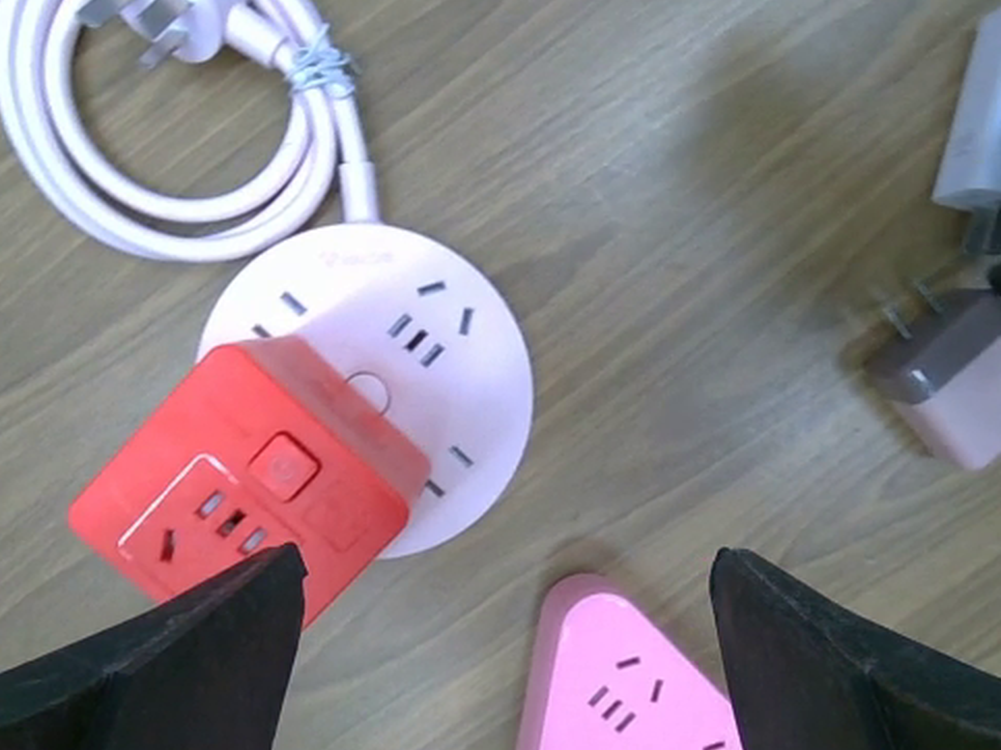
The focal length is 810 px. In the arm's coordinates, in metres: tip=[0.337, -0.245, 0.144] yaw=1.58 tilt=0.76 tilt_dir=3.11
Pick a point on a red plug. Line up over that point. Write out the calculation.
Red plug: at (264, 452)
Where the gripper would land: (508, 485)
Error right in the picture: about -0.054 m
Error up in the picture: about 0.016 m
Picture right, in the arm's axes = (cos(yaw), sin(yaw)) = (cos(1.58), sin(1.58)) = (-0.009, 1.000)
Picture up, in the arm's axes = (-sin(yaw), cos(yaw)) = (-1.000, -0.009)
Move = error right * picture right + error up * picture up = -0.054 * (-0.009, 1.000) + 0.016 * (-1.000, -0.009) = (-0.016, -0.054) m
Target = tip + move = (0.337, -0.245) + (-0.016, -0.054) = (0.321, -0.299) m
Distance to move = sqrt((-0.016)^2 + (-0.054)^2) = 0.056 m
Lined up to begin with (within 0.02 m)? 0.056 >= 0.02, so no
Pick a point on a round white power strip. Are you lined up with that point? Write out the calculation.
Round white power strip: at (392, 307)
Where the gripper would land: (508, 485)
Error right in the picture: about -0.033 m
Error up in the picture: about 0.052 m
Picture right, in the arm's axes = (cos(yaw), sin(yaw)) = (cos(1.58), sin(1.58)) = (-0.009, 1.000)
Picture up, in the arm's axes = (-sin(yaw), cos(yaw)) = (-1.000, -0.009)
Move = error right * picture right + error up * picture up = -0.033 * (-0.009, 1.000) + 0.052 * (-1.000, -0.009) = (-0.052, -0.033) m
Target = tip + move = (0.337, -0.245) + (-0.052, -0.033) = (0.285, -0.278) m
Distance to move = sqrt((-0.052)^2 + (-0.033)^2) = 0.062 m
Lined up (within 0.02 m)? 0.062 >= 0.02, so no
